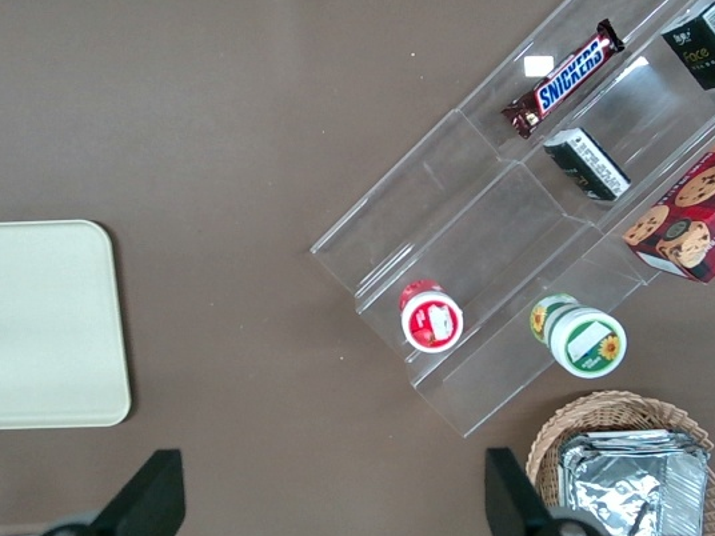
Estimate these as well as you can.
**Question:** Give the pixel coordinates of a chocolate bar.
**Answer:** x=564, y=79

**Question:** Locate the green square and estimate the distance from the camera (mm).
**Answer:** Not in the image

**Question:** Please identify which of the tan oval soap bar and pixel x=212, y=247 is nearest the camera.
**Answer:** No tan oval soap bar in this image

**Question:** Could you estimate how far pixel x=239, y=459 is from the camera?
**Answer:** Approx. 670 mm

